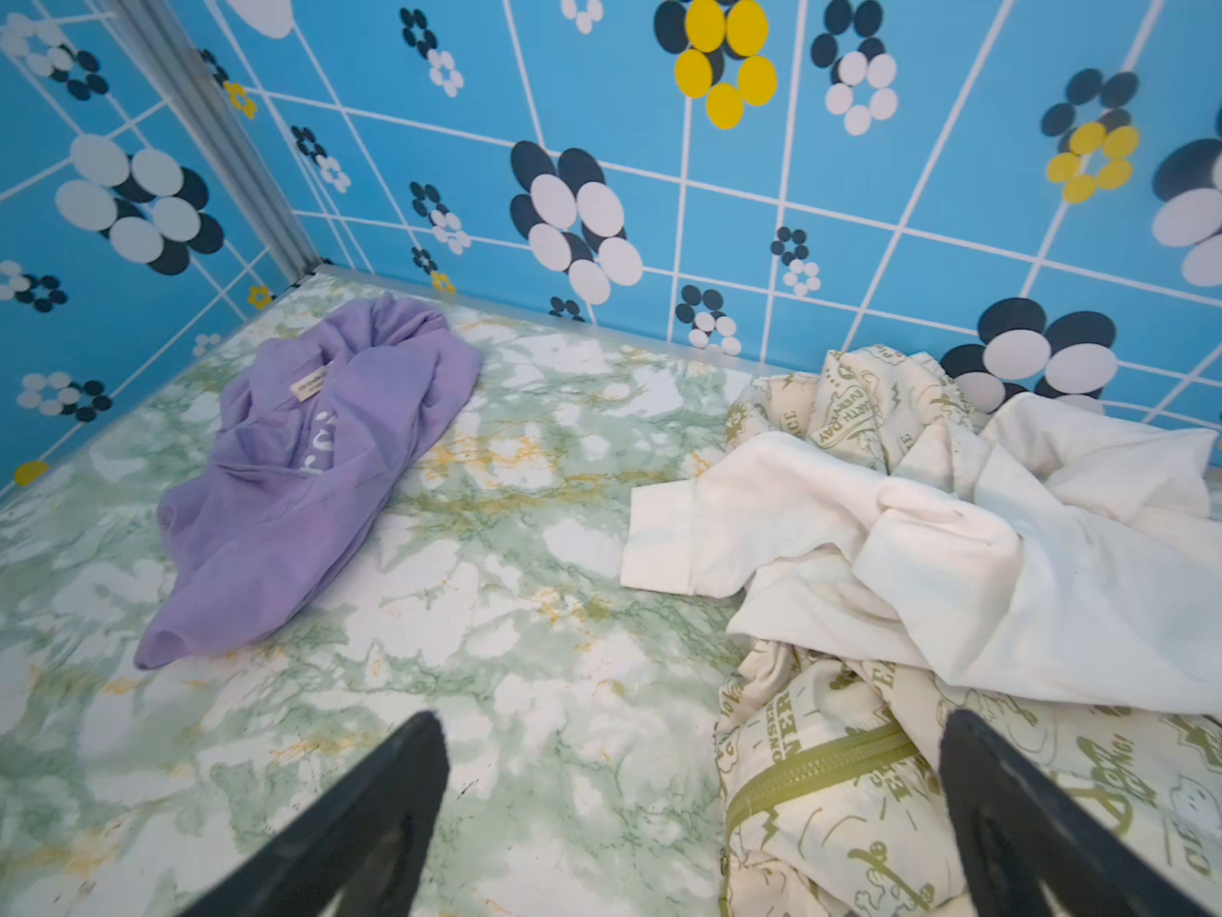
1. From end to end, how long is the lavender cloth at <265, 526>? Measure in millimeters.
416
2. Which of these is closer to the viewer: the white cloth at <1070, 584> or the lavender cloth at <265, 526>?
white cloth
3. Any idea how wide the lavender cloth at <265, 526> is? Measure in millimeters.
161
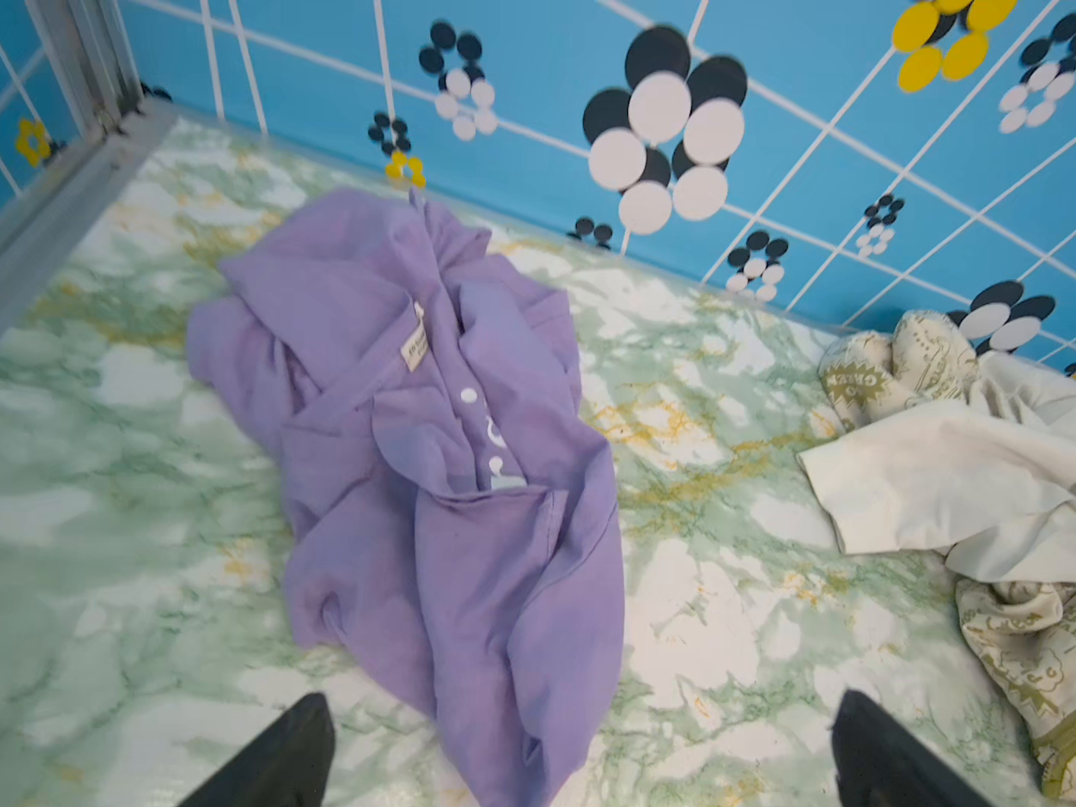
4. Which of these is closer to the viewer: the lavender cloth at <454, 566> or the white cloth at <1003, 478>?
lavender cloth
